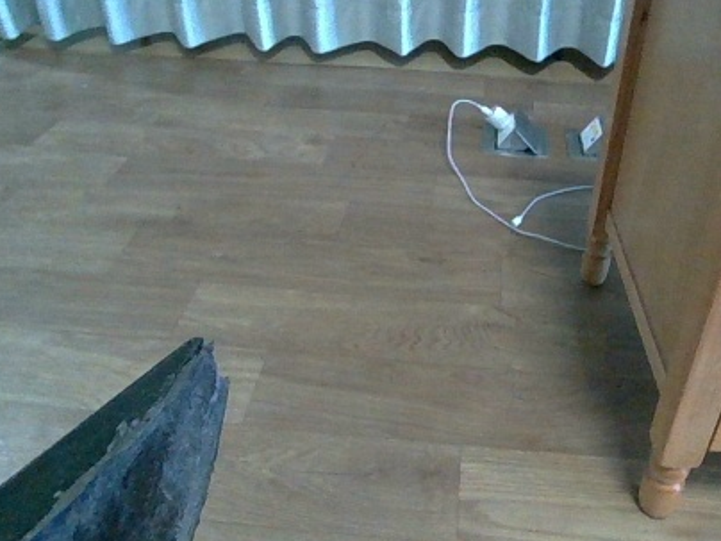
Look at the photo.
| pixel [140, 154] z distance from camera | 130.1 centimetres |
| which nearer the wooden floor near [225, 250] vs pixel [682, 147] | Pixel [682, 147] |
| pixel [588, 479] depth (from camera) | 71.4 centimetres |
| sensor-to-pixel [127, 263] distance | 104.7 centimetres |
| pixel [18, 93] camera distance | 153.0 centimetres |
| pixel [15, 16] z-depth | 167.9 centimetres |
